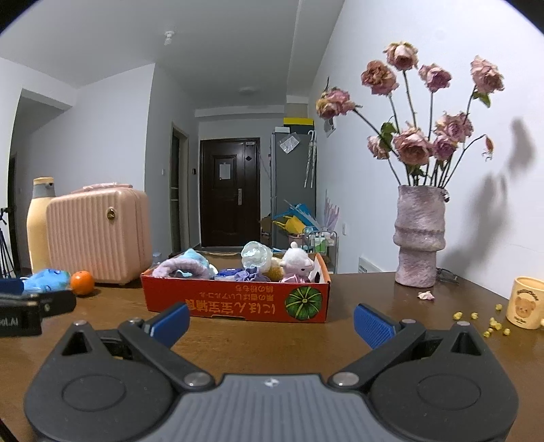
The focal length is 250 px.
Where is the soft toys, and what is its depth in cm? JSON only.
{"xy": [296, 264], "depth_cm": 46.8}
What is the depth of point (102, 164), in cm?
244.1
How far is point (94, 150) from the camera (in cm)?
240.0
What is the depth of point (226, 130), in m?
4.515
